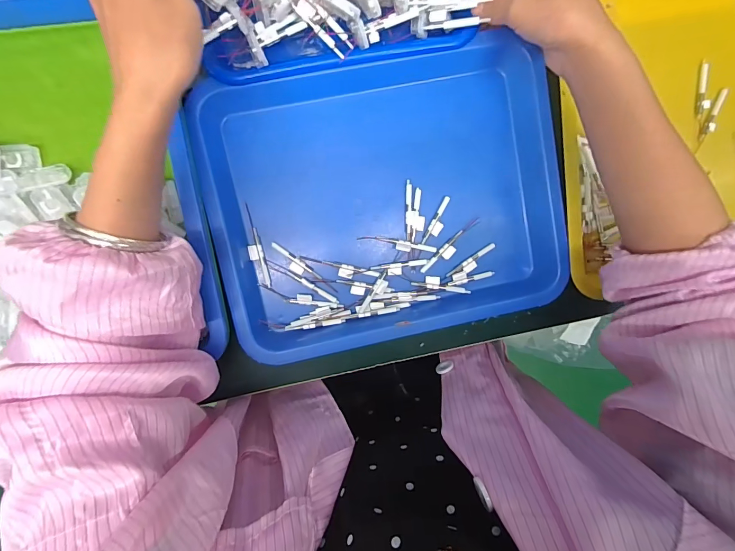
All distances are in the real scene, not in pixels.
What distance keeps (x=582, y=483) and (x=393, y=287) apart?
0.710 ft

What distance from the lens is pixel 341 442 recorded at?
11.96 inches

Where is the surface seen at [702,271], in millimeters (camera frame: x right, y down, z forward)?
(235, -3, 252)

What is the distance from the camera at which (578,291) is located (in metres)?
0.364

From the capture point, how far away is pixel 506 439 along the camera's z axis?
26.2 cm

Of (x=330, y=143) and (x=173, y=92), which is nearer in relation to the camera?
(x=173, y=92)

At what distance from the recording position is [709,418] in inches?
7.92

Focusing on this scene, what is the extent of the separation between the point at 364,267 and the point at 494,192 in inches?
6.28

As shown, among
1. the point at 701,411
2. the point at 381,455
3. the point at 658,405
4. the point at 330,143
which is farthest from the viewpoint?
the point at 330,143

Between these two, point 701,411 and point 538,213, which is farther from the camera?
point 538,213

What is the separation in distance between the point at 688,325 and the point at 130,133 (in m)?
0.384

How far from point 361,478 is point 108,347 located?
0.194 meters

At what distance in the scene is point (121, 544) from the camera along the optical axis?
0.184m

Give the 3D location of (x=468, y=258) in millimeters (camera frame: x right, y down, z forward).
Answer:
(105, -18, 374)

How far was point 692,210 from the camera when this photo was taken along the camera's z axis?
0.847 feet

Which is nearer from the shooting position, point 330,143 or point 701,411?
point 701,411

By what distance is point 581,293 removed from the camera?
1.190 ft

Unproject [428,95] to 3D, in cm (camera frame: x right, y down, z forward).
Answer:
(6.3, -18.6, 37.0)

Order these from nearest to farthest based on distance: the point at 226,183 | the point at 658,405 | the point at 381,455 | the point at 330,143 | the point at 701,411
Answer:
1. the point at 701,411
2. the point at 658,405
3. the point at 381,455
4. the point at 226,183
5. the point at 330,143

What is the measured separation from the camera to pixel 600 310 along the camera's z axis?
0.354 metres

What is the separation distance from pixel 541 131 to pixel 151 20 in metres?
0.323

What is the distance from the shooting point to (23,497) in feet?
0.626

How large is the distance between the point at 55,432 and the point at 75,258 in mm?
97
